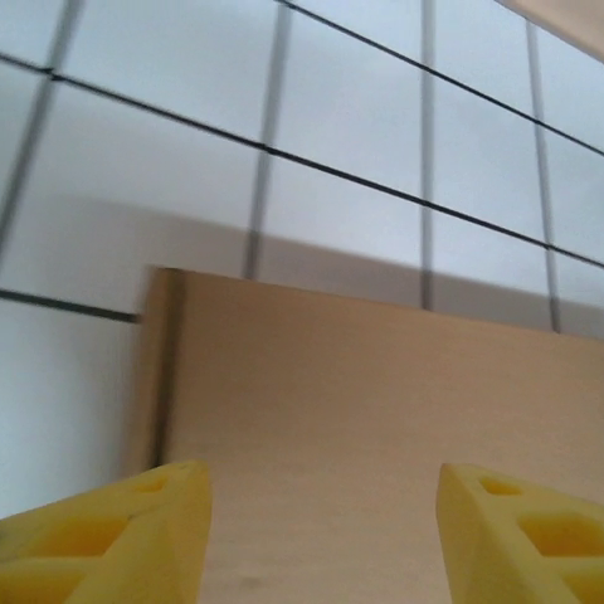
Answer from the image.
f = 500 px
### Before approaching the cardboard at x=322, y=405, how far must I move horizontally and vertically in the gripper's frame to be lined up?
0.1 cm to the right / 3.7 cm down

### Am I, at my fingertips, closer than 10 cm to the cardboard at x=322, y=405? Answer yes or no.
Yes

